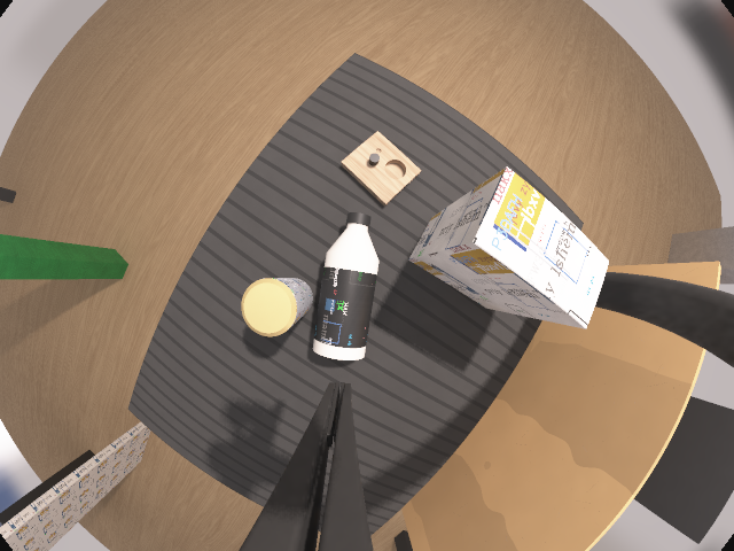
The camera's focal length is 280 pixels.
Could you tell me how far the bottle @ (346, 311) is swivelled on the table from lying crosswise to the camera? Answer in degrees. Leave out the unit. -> 81
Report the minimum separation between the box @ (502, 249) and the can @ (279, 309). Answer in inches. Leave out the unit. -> 5.4
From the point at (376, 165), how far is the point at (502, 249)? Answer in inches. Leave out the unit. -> 9.4
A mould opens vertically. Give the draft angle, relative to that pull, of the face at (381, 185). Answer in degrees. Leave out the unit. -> 90
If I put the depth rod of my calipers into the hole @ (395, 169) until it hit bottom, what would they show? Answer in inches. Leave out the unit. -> 0.5
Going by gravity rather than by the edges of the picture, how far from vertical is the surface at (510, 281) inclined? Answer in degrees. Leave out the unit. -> 0
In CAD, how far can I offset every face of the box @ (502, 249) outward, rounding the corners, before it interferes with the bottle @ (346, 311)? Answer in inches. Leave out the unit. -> 1.8
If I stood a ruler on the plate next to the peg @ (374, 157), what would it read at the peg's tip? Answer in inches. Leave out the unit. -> 0.5
